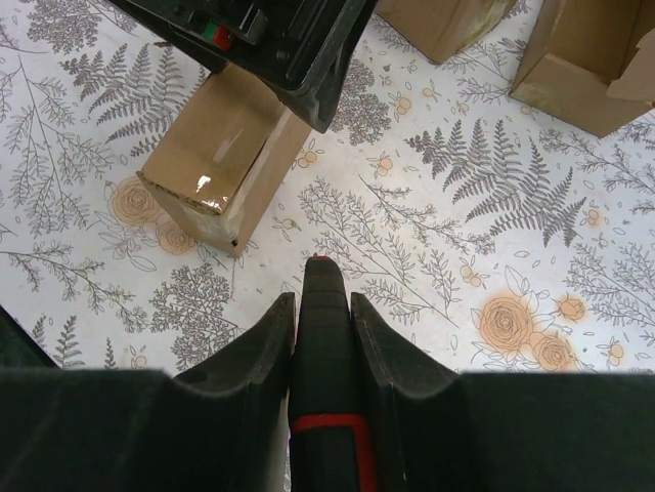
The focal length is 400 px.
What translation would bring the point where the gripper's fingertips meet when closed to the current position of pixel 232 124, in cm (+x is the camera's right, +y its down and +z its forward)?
(-5.0, -8.7, 6.6)

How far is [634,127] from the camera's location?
13.99 inches

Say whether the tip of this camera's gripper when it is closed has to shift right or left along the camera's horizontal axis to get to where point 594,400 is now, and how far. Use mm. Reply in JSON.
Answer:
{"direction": "right", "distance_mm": 23}

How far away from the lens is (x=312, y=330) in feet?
0.379

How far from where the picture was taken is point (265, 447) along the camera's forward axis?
7.8cm

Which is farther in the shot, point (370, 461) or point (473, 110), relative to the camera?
point (473, 110)

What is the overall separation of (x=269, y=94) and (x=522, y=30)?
0.945 ft

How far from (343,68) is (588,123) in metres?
0.271

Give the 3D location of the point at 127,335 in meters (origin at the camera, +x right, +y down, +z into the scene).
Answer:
(-0.138, 0.058, 0.274)

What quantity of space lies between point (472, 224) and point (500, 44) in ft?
0.593

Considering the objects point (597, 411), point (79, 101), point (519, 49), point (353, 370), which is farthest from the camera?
point (519, 49)

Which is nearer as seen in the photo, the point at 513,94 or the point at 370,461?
the point at 370,461

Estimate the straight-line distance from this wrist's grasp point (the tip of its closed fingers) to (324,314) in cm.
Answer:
2.4

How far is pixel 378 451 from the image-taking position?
0.245 ft

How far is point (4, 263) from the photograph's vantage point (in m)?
0.279

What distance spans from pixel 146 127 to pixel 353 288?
0.204 m

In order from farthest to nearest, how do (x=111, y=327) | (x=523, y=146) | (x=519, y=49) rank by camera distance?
(x=519, y=49), (x=523, y=146), (x=111, y=327)

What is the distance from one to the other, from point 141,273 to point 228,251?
6.6 centimetres

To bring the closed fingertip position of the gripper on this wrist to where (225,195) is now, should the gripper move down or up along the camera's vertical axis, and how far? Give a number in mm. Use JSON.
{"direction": "up", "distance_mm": 48}

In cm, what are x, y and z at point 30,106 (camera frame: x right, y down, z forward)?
(-23.2, -11.2, 30.9)

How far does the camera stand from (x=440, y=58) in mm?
345

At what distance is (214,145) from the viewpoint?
21.3cm

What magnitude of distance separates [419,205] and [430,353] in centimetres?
11.3

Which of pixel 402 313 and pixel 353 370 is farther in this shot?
pixel 402 313

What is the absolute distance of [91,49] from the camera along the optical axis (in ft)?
1.071

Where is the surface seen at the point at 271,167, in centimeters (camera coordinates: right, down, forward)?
(-3.4, -5.0, 24.3)

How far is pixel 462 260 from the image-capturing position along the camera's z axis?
0.310 metres
